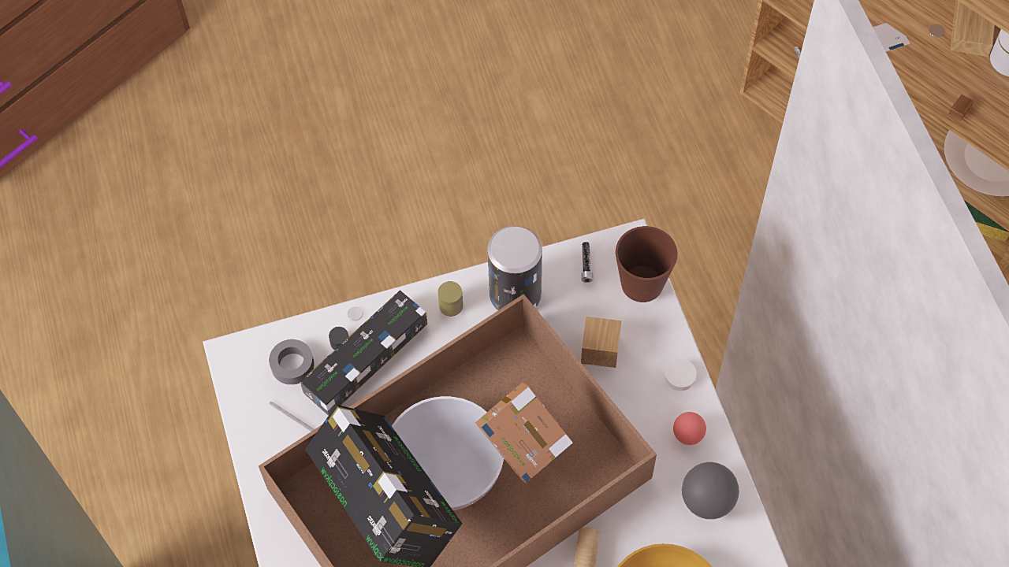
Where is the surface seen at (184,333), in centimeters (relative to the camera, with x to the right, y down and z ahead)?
(-56.0, 8.8, 280.7)

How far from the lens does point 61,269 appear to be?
2.87 m

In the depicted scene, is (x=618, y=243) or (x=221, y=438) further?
(x=221, y=438)

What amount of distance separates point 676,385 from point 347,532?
43.7 cm

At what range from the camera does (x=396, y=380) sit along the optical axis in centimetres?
189.8

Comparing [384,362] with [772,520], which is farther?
[772,520]

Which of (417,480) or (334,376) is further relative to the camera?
(334,376)

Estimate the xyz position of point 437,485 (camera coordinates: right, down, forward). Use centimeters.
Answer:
(-7.9, 24.1, 190.8)

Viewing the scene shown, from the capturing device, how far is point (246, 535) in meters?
2.63

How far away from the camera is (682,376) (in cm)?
196.8

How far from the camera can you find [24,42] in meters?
2.76

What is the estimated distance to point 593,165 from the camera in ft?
9.72

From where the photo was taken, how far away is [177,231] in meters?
2.90

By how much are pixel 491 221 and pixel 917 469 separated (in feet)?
3.92

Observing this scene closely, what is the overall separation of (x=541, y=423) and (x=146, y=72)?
5.037 ft

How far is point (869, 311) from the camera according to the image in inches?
74.50

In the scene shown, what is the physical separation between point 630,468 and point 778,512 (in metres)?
0.77

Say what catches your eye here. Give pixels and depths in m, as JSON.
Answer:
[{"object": "ball", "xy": [690, 428], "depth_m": 1.905}, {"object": "bolt", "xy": [586, 264], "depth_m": 2.043}]
